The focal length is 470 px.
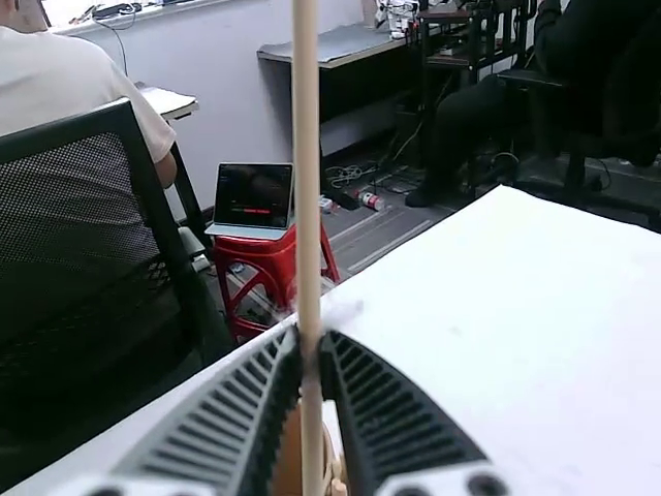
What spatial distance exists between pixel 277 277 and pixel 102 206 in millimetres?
736

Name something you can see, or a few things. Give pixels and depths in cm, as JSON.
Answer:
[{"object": "red stool", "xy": [270, 269], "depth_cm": 134.0}, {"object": "single wooden chopstick", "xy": [307, 207], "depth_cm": 12.2}, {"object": "black chair", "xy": [94, 259], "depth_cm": 69.0}]

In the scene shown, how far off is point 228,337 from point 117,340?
0.234 metres

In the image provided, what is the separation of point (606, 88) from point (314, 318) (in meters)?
1.668

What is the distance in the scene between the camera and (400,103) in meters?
2.464

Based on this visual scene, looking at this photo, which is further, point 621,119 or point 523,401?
point 621,119

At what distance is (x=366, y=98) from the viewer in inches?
94.02

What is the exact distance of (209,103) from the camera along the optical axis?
6.666 ft

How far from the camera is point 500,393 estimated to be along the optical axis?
0.432 meters

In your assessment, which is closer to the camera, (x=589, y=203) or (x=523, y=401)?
(x=523, y=401)

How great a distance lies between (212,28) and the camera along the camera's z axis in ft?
6.347

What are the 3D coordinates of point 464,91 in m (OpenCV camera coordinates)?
(0.511, -0.606, 1.803)

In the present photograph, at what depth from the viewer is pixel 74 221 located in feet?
2.085

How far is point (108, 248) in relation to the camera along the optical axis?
69.5 centimetres

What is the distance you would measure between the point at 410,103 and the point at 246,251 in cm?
149.3

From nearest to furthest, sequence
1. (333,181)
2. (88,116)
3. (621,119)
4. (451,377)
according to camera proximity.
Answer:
(451,377)
(88,116)
(621,119)
(333,181)

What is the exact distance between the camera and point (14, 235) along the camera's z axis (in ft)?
1.939

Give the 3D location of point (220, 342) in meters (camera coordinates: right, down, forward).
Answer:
(-0.219, 0.184, 0.918)
